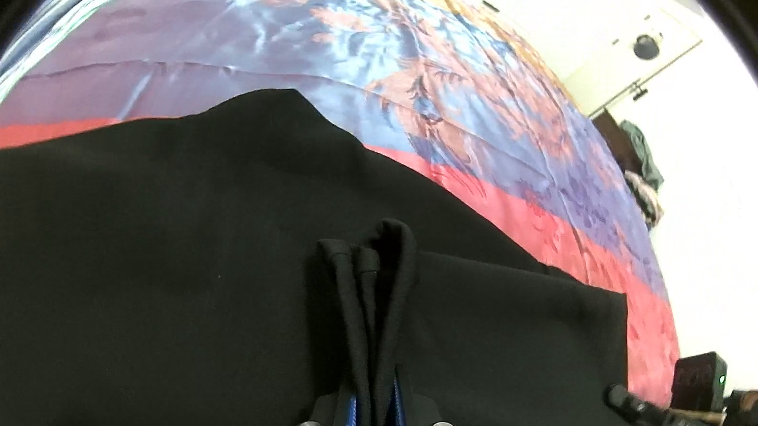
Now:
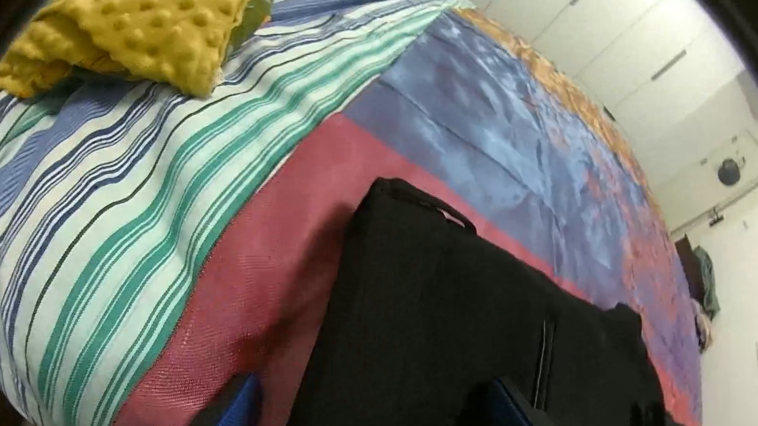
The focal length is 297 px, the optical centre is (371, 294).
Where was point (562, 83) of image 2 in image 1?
out of view
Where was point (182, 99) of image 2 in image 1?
out of view
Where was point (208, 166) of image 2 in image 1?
out of view
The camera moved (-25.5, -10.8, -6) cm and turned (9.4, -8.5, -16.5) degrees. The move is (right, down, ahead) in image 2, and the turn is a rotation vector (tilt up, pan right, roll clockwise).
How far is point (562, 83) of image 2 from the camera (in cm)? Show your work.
In image 1: out of view, so can't triangulate
Estimated depth ~ 69.1 cm
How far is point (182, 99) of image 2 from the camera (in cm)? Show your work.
In image 1: out of view, so can't triangulate
Estimated depth ~ 12.0 cm
